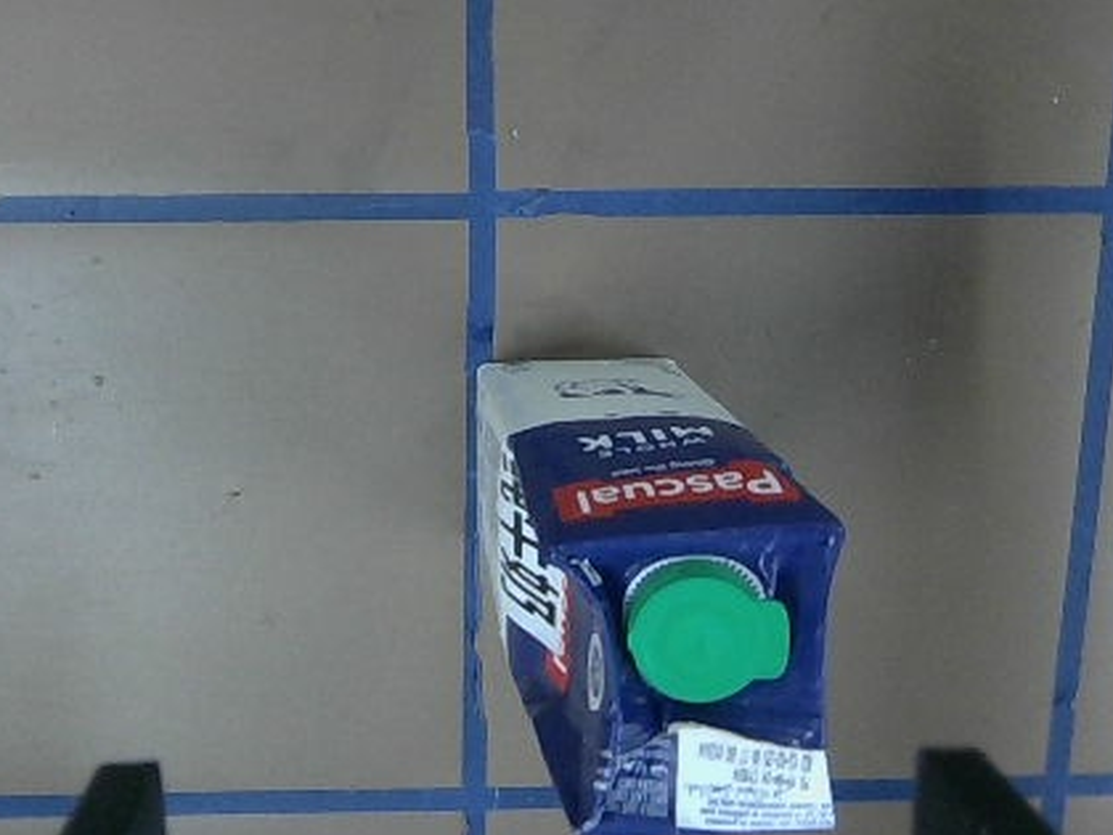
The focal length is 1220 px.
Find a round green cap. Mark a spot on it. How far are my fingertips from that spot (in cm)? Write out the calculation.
Where the fingertips would meet: at (533, 789), depth: about 16.0 cm
Round green cap: at (708, 634), depth: about 27.8 cm
Forward = object depth - fingertip depth = 27.8 - 16.0 = 11.8 cm
Right of the fingertips: about 4.8 cm
Down from the fingertips: about 0.9 cm
Distance = sqrt(forward^2 + right^2 + down^2) = sqrt(11.8^2 + 4.8^2 + 0.9^2) = 12.8 cm
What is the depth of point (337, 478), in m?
0.473
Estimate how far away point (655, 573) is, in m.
0.283
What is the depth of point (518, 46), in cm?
44.3
